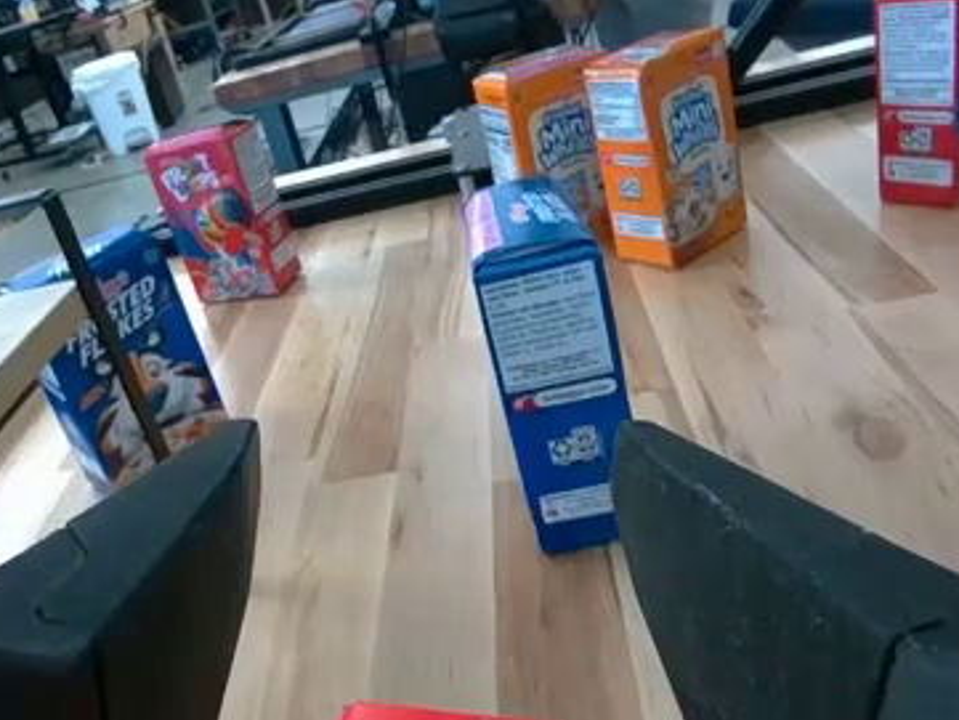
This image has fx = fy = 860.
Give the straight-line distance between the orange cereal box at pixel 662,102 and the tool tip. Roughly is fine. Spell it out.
Forty-one centimetres
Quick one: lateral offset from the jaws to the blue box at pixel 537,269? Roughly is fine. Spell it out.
Four centimetres right
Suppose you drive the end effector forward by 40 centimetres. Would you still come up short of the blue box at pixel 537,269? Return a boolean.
False
